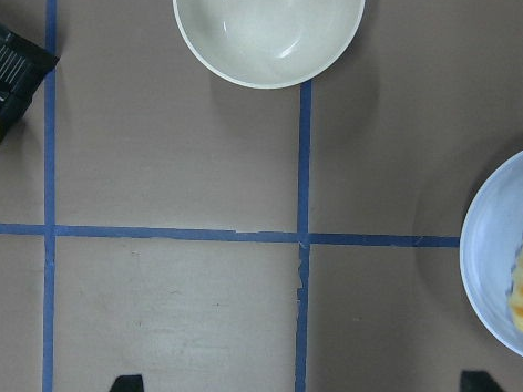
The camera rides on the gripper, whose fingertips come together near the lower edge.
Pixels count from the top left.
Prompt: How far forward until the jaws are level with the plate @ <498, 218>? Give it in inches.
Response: 12.0 inches

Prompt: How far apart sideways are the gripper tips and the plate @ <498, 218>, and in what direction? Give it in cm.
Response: right by 20.0 centimetres

